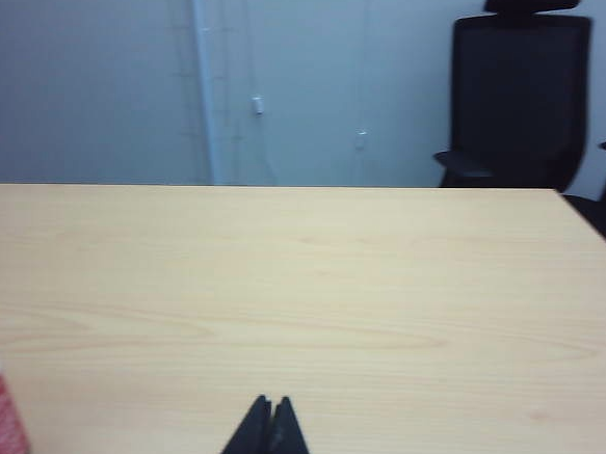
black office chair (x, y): (522, 90)
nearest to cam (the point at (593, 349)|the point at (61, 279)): The point at (593, 349).
